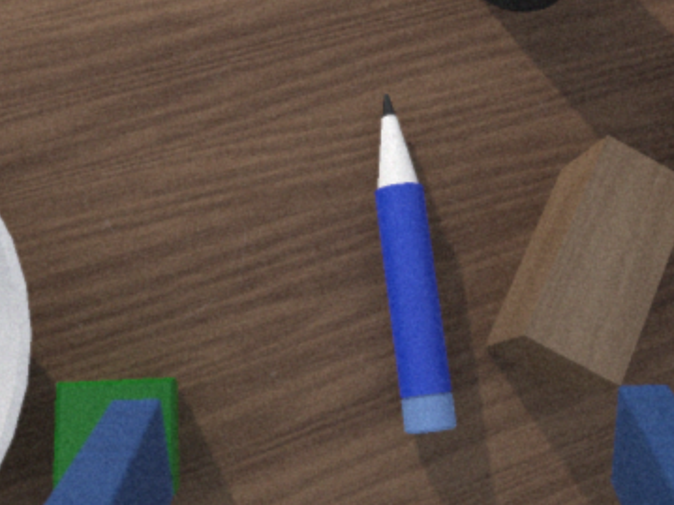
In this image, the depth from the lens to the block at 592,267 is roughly 10.4 in.
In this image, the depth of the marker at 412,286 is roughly 10.9 in.
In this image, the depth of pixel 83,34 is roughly 11.6 in.
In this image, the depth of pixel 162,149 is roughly 11.5 in.
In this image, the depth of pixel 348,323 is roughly 11.4 in.
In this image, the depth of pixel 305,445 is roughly 10.9 in.
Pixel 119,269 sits 11.0 in from the camera.
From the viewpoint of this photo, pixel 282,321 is 11.2 in away.
